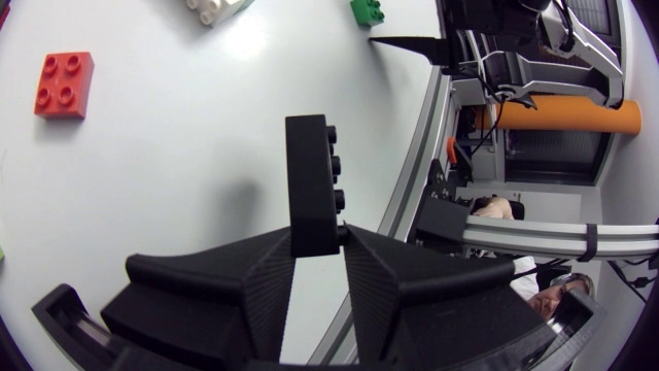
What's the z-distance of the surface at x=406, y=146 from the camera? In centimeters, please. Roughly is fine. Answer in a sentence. The distance between the lens and the surface at x=406, y=146 is 30 centimeters.
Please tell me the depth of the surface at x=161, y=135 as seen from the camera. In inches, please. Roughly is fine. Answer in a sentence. The estimated depth of the surface at x=161, y=135 from the camera is 4 inches.
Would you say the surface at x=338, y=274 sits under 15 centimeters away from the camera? No.
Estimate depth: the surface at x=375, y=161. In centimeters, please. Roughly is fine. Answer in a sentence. From the viewpoint of this photo, the surface at x=375, y=161 is 25 centimeters away.
